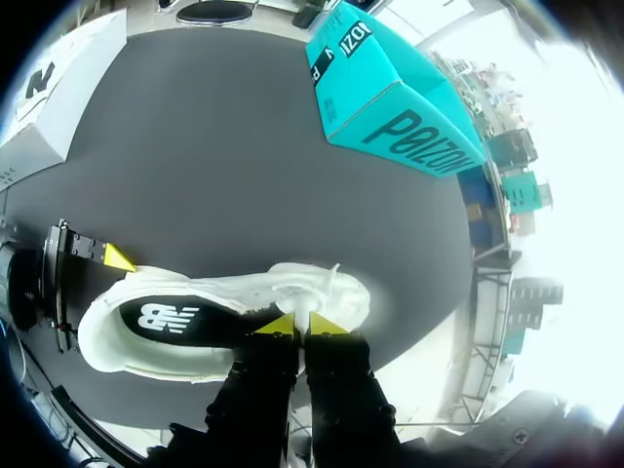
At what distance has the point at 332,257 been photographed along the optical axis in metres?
0.277

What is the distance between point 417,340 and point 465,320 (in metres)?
2.771

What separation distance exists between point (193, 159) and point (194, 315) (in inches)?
6.84

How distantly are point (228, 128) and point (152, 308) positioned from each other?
0.228 meters

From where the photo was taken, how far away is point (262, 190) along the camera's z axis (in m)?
0.244

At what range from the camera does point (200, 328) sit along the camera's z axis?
0.158m

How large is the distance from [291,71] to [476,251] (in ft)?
8.281

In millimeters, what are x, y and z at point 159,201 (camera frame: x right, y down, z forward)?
(-163, -39, 186)

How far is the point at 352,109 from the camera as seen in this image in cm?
22.9

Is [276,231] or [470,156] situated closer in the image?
[276,231]

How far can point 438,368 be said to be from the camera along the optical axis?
168.0cm

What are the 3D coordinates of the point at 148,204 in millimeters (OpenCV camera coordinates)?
(-175, -36, 179)

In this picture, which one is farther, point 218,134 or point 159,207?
point 218,134

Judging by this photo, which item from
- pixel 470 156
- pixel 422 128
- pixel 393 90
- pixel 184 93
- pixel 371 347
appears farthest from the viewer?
pixel 470 156

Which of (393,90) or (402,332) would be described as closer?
(393,90)

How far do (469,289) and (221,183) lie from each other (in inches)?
30.06

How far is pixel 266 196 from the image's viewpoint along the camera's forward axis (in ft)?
0.804

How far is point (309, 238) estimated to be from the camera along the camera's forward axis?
0.264 metres

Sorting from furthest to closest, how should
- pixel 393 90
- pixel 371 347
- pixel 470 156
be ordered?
pixel 470 156, pixel 371 347, pixel 393 90

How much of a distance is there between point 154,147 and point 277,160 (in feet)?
0.540

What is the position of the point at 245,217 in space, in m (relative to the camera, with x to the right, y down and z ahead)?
(-0.070, -0.021, 0.230)

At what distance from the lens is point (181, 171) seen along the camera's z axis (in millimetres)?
200

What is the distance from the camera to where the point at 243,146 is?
0.781 ft
